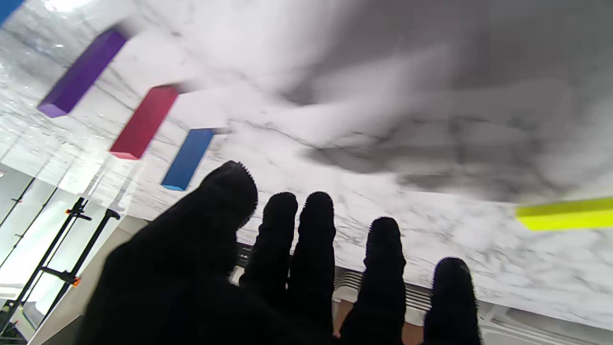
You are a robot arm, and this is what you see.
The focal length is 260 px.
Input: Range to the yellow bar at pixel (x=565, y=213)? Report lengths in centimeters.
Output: 12.8
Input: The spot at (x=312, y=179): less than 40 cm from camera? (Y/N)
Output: Y.
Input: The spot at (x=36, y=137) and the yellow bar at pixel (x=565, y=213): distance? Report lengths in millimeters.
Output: 502
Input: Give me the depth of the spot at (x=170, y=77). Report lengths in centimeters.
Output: 13.3
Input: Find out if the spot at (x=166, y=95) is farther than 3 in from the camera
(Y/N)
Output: Y.
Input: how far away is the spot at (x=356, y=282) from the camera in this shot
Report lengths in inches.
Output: 21.7
